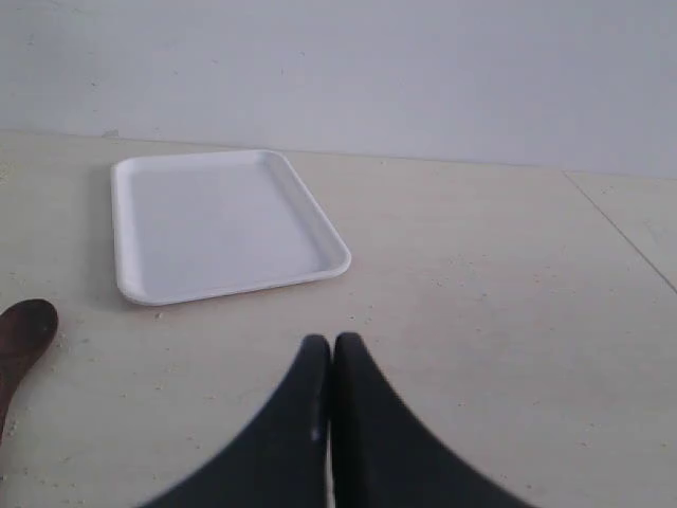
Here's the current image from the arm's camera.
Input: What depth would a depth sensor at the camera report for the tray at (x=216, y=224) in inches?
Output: 20.2 inches
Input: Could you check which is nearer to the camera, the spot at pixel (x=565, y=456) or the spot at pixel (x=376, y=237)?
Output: the spot at pixel (x=565, y=456)
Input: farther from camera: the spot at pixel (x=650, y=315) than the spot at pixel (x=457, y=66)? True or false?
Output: false
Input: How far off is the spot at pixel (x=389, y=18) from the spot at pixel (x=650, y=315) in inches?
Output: 15.8 inches
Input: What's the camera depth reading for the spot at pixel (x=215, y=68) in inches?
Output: 24.3 inches
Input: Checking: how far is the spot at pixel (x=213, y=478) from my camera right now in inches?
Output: 2.5 inches
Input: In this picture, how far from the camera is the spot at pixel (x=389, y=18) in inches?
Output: 23.3 inches
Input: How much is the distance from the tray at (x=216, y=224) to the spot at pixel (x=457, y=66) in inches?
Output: 13.5 inches
